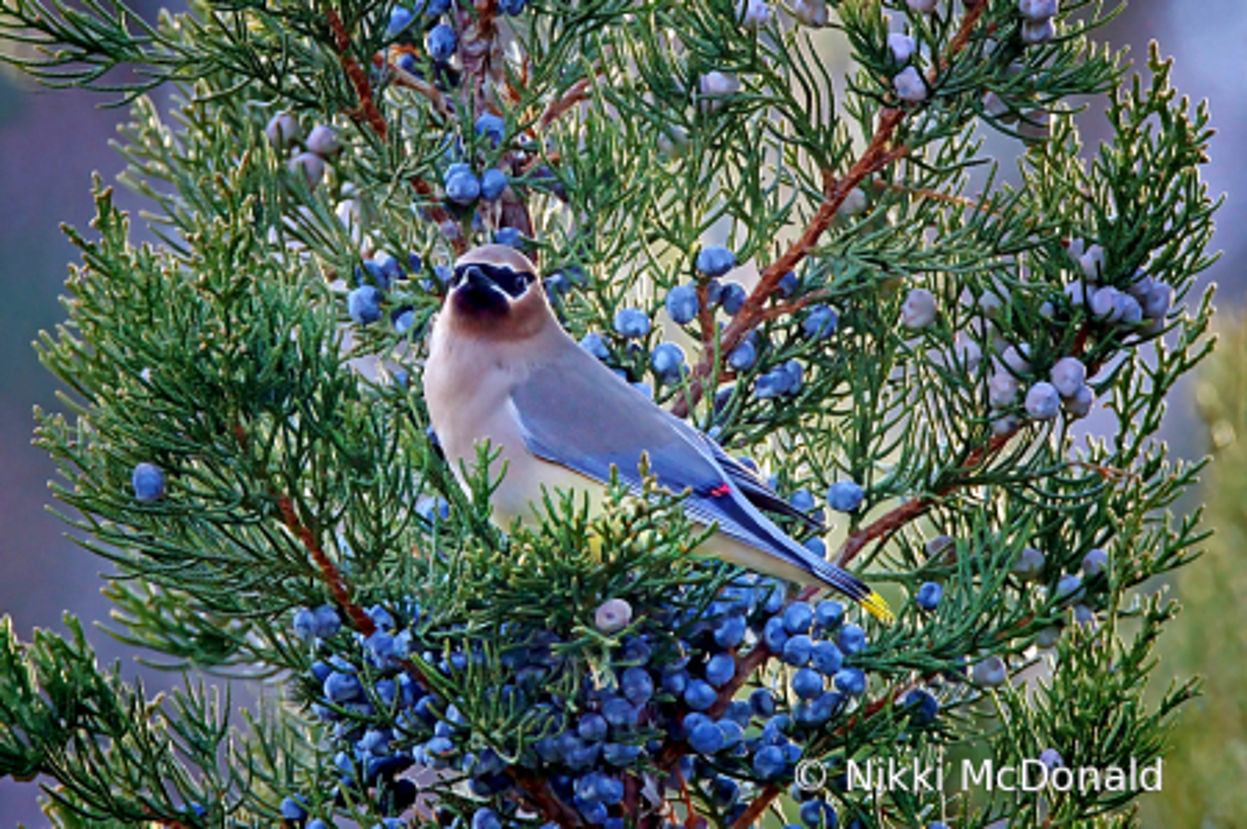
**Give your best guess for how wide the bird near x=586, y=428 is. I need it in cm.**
Close to 5.0 cm.

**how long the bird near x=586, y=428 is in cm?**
About 14.5 cm.

